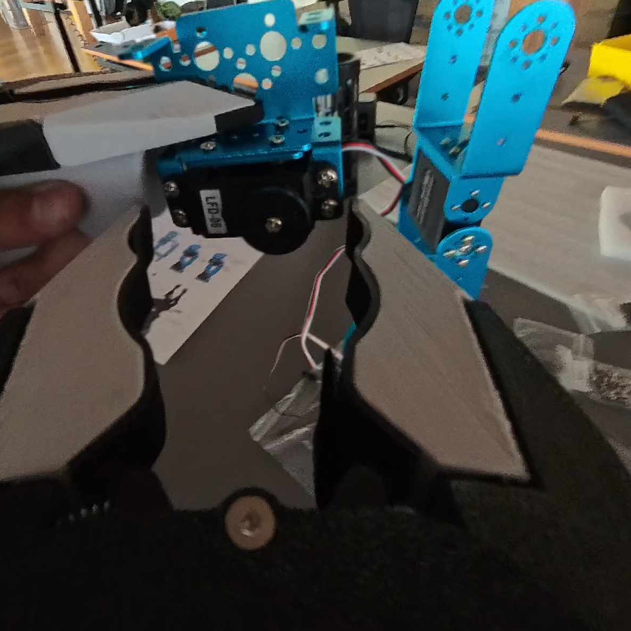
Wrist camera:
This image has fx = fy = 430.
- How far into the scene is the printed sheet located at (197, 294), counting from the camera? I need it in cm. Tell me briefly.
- Roughly 47.4cm.
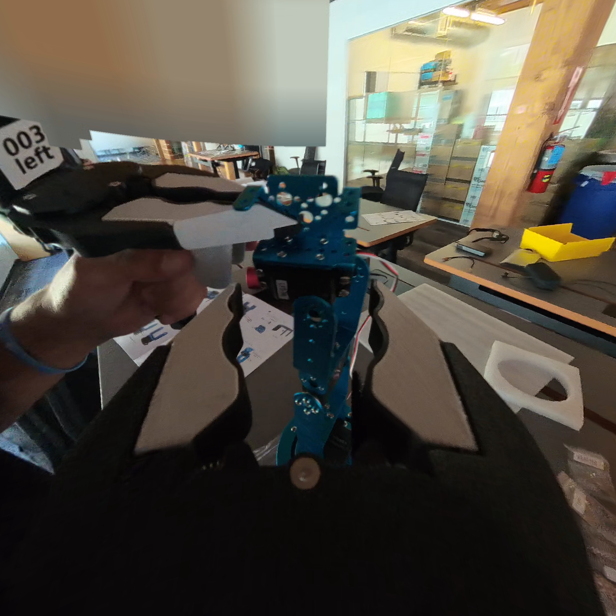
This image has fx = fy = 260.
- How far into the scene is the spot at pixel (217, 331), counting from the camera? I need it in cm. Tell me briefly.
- Roughly 9.5cm.
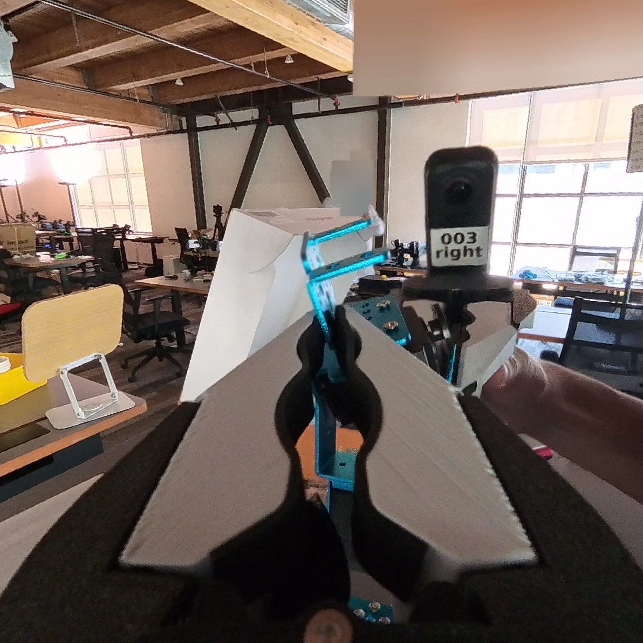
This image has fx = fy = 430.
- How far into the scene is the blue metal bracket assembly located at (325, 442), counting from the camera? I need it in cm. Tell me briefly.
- Roughly 14.6cm.
